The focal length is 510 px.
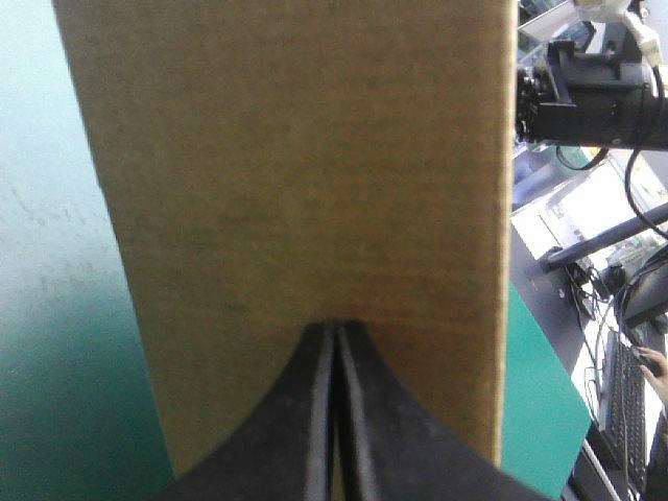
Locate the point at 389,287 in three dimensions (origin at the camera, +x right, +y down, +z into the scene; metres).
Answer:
(0.013, 0.014, 0.115)

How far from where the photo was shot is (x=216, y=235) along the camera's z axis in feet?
0.418

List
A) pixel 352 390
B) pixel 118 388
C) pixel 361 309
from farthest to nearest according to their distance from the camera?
1. pixel 118 388
2. pixel 361 309
3. pixel 352 390

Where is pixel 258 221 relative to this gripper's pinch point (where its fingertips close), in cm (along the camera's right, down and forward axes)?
(-1.8, -3.2, 0.1)

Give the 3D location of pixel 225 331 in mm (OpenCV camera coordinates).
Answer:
(-27, 28, 137)

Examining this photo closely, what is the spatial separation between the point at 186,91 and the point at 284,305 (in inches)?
2.17

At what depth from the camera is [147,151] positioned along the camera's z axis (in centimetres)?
12.7

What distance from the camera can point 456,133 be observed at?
99mm

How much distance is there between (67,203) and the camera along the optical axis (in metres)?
0.393

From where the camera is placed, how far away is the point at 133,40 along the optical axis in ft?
0.386

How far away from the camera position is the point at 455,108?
98 millimetres

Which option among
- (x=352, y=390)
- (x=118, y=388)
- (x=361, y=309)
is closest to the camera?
(x=352, y=390)

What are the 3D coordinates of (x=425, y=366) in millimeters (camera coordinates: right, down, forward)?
(22, 32, 118)

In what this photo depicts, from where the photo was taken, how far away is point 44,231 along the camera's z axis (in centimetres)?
37.1

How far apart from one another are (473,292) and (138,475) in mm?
308

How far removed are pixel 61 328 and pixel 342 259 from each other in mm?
297

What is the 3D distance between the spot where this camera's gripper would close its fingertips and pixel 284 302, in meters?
0.019

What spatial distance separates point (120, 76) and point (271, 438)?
91 millimetres

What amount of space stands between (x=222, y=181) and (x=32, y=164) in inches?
13.21

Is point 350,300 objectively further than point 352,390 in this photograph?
Yes

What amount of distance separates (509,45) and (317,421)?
7.1cm

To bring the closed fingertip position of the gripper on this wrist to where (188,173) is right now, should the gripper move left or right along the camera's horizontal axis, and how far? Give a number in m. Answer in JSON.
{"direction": "left", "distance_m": 0.036}

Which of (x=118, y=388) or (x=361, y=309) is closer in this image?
(x=361, y=309)

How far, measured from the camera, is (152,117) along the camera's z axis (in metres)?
0.123

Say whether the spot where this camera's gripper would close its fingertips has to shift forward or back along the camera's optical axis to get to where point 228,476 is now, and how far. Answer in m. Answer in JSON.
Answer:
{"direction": "back", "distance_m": 0.057}

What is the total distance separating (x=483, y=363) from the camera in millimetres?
113
